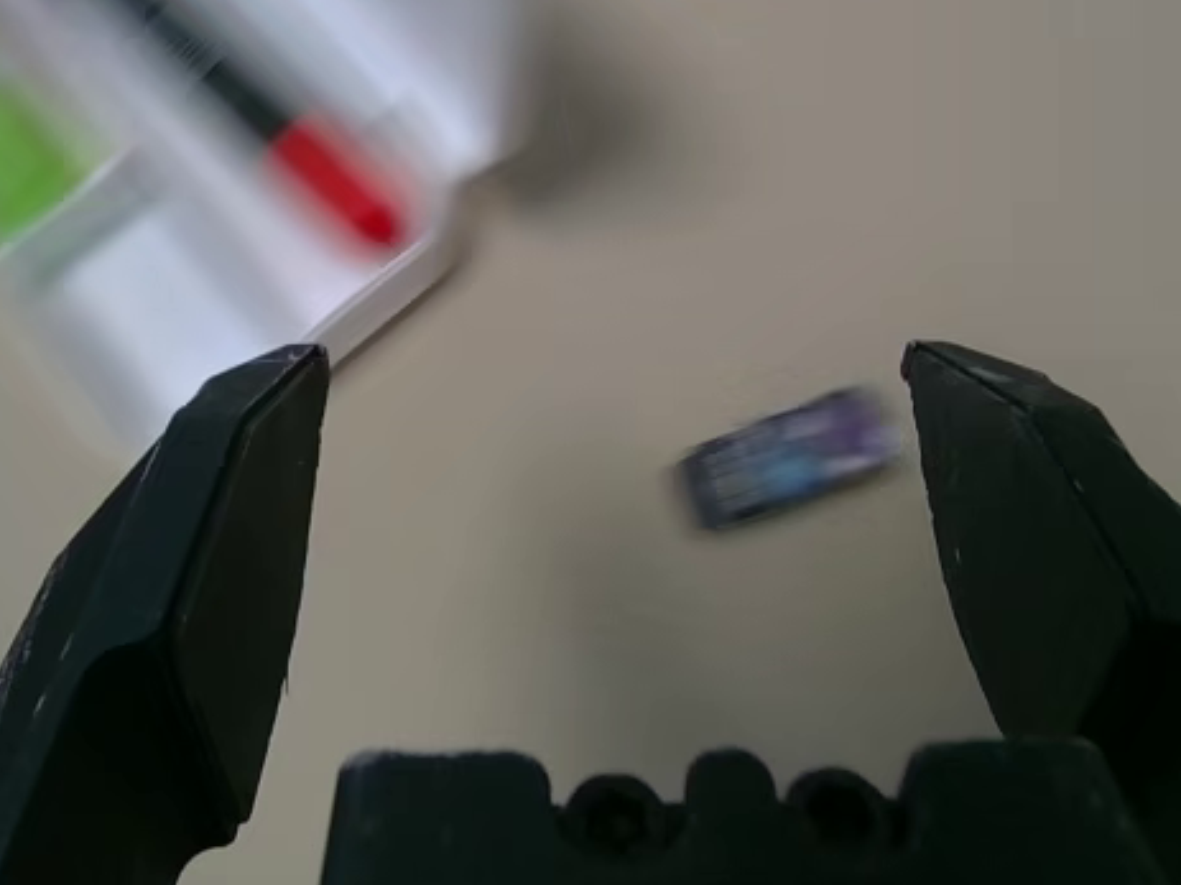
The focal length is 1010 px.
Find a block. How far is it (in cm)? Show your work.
Position in the image: (784, 457)
Opposite edges: (772, 417), (806, 504)
Size in pixels = √((806 - 772)² + (504 - 417)²) = 93 px
Real size ≈ 1.8 cm
Depth = focal length × real size / size in pixels = 1010 × 1.8 / 93 = 19.5 cm
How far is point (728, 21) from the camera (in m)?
0.24
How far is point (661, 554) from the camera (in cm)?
20.0
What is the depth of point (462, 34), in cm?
17.8
